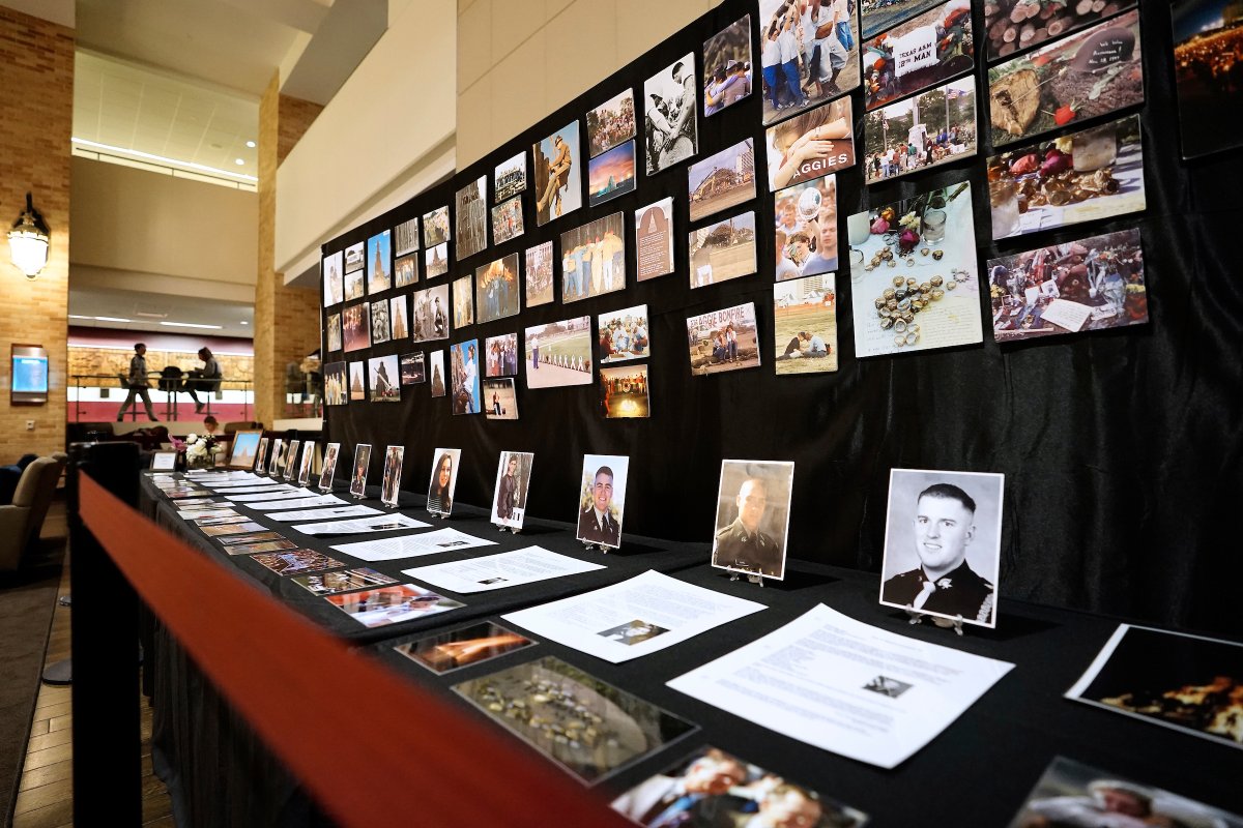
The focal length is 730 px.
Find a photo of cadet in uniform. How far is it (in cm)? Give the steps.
Position in the image: (944, 543)
Opposite edges: (941, 472), (946, 617)
Span in pixels = sqrt((946 - 941)^2 + (617 - 472)^2) = 145 px
True span: about 17.4 cm
Distance = focal length * true span / span in pixels = 730 * 17.4 / 145 = 87.6 cm
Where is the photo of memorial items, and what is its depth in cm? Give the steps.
Position in the image: (573, 716)
Opposite edges: (456, 684), (690, 732)
Span in pixels = sqrt((690 - 456)^2 + (732 - 684)^2) = 239 px
True span: about 21.5 cm
Distance = focal length * true span / span in pixels = 730 * 21.5 / 239 = 65.7 cm
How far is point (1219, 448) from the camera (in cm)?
83.2
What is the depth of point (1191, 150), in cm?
83.8
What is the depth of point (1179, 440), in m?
0.856
